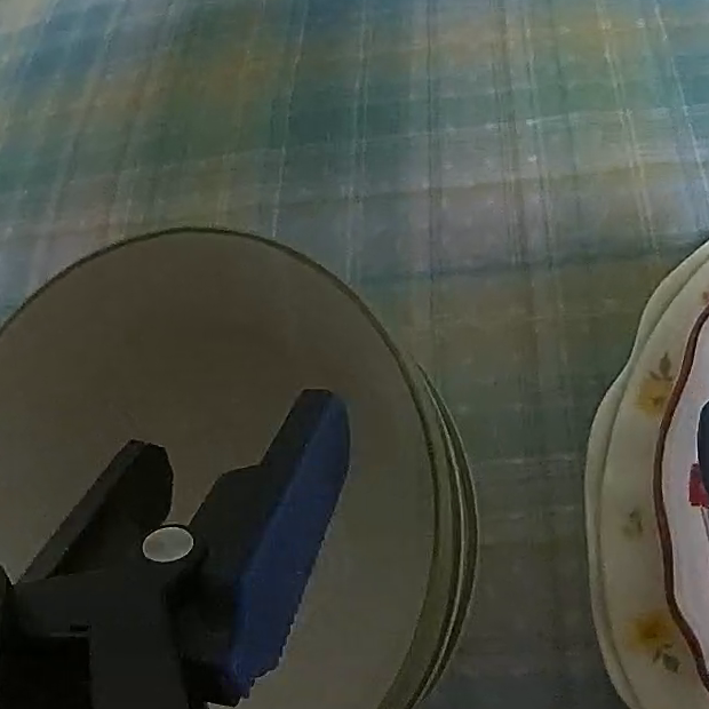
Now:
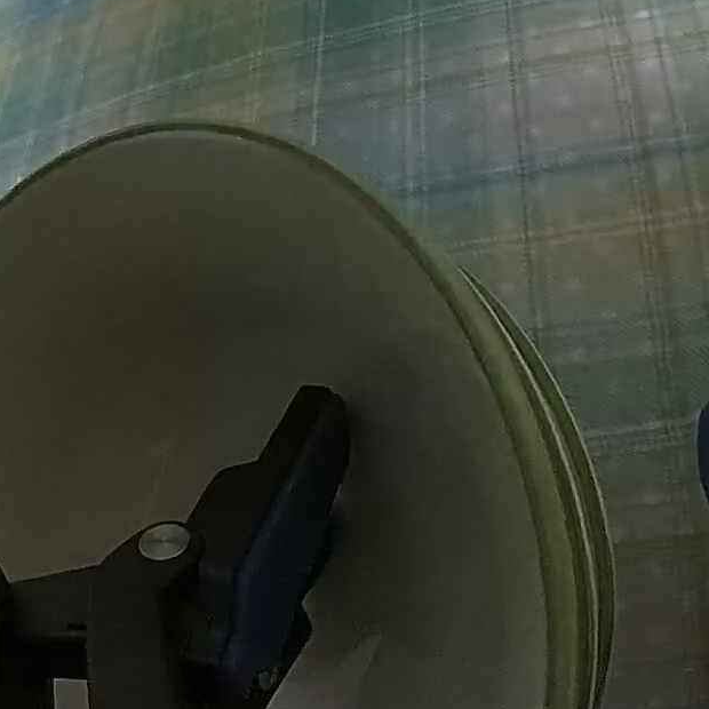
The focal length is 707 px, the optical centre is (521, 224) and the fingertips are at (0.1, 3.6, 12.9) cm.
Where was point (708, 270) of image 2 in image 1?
[563, 353]
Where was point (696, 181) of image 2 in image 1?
[561, 287]
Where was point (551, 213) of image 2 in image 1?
[453, 304]
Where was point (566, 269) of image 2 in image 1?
[461, 346]
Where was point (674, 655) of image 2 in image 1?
[532, 635]
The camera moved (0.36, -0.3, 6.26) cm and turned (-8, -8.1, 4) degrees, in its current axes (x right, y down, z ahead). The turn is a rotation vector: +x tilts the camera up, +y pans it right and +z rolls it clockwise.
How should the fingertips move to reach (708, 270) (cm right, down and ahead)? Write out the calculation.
Same point in image 1: (563, 353)
Lens distortion: too large to triangulate
Depth by eye ~ 16.2 cm
Right of the camera = (x - centre x) * depth / focal length = (708 - 521) * 16.2 / 707 = 4.3 cm
Down from the camera = (y - centre y) * depth / focal length = (270 - 224) * 16.2 / 707 = 1.1 cm
Offset = (right, down, depth) - fingertips = (4.3, 1.1, 16.2) - (0.1, 3.6, 12.9) = (4.2, -2.5, 3.3) cm
If I closed now, would that point be between the fingertips? no
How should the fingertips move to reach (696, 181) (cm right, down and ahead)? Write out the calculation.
Same point in image 1: (561, 287)
Lens distortion: too large to triangulate
Depth by eye ~ 17.0 cm
Right of the camera = (x - centre x) * depth / focal length = (696 - 521) * 17.0 / 707 = 4.2 cm
Down from the camera = (y - centre y) * depth / focal length = (181 - 224) * 17.0 / 707 = -1.0 cm
Offset = (right, down, depth) - fingertips = (4.2, -1.0, 17.0) - (0.1, 3.6, 12.9) = (4.1, -4.6, 4.1) cm
If I closed now, would that point be between the fingertips? no
